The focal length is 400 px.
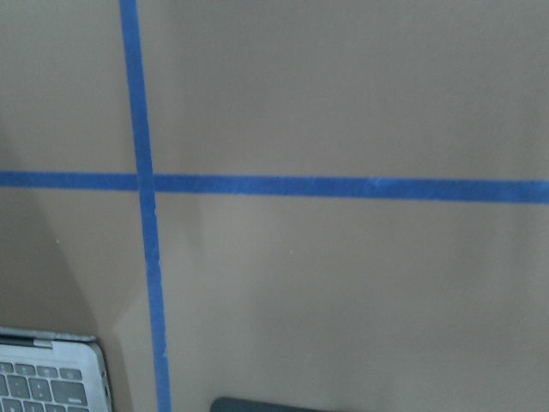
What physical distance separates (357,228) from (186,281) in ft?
0.335

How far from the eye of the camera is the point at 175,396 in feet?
0.816

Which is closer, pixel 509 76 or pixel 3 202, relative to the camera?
pixel 509 76

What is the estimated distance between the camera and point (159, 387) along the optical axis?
0.821 feet

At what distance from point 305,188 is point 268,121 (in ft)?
0.124

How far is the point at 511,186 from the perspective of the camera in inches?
6.82

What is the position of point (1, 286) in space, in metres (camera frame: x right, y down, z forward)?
(-0.185, 0.055, 0.266)

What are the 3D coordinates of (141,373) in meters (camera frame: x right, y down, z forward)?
(-0.085, 0.108, 0.252)

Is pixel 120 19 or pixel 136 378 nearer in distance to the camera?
pixel 120 19

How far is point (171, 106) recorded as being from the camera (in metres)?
0.207

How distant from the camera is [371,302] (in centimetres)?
20.2

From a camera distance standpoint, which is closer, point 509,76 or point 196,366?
point 509,76

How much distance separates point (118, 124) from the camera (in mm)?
217

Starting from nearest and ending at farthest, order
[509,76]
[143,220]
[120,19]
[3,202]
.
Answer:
[509,76], [120,19], [143,220], [3,202]

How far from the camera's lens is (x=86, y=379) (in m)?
0.251

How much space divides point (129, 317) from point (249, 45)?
0.570 ft

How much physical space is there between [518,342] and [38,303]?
0.282 meters

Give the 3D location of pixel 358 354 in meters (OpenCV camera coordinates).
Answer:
(0.044, 0.080, 0.210)

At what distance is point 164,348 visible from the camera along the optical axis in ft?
0.796

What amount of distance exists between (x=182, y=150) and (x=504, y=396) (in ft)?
0.672

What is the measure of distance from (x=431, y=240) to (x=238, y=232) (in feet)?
0.318

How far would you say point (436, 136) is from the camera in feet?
0.580

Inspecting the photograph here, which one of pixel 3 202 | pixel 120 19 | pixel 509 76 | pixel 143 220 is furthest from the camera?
pixel 3 202
